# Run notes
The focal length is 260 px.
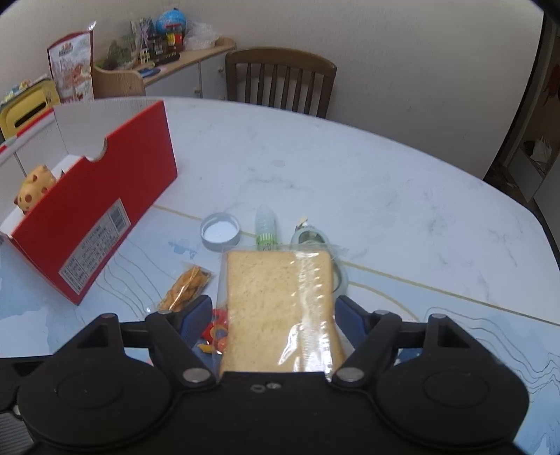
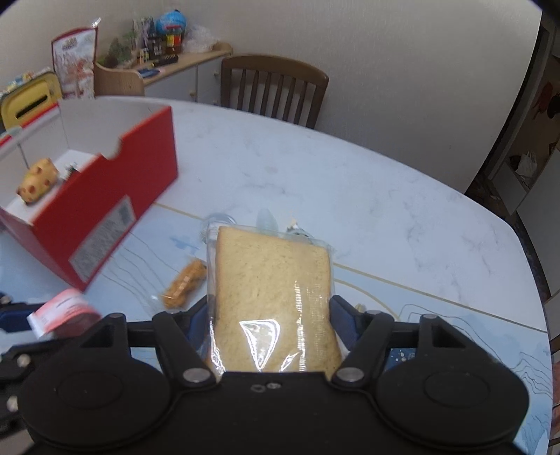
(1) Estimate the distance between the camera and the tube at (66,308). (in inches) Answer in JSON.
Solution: {"result_in": 4.3}
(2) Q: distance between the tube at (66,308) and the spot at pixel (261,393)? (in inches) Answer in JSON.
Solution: {"result_in": 5.1}
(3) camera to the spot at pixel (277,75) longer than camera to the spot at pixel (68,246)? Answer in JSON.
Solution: {"result": true}
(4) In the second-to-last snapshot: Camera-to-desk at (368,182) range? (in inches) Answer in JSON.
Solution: {"result_in": 13.1}
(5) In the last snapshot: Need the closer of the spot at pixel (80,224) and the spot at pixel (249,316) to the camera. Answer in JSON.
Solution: {"result": "spot at pixel (249,316)"}
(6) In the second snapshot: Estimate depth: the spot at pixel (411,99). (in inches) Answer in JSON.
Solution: {"result_in": 34.4}
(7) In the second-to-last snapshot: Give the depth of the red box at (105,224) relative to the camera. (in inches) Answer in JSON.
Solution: {"result_in": 8.5}
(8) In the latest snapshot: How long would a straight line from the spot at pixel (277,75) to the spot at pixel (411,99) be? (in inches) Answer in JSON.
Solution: {"result_in": 22.8}
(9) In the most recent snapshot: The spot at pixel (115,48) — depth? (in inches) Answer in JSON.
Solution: {"result_in": 22.6}
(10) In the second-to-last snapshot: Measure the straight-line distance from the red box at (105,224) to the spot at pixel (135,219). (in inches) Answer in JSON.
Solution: {"result_in": 1.9}
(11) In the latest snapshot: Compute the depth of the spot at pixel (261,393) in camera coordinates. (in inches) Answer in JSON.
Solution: {"result_in": 2.0}
